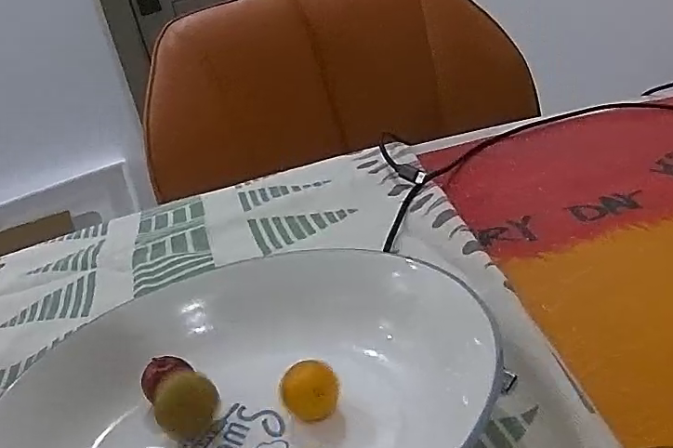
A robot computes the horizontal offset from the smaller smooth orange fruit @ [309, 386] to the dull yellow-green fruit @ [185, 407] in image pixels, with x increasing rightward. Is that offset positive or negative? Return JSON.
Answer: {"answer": "negative"}
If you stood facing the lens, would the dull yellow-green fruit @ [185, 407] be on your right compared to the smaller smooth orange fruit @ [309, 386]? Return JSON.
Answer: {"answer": "yes"}
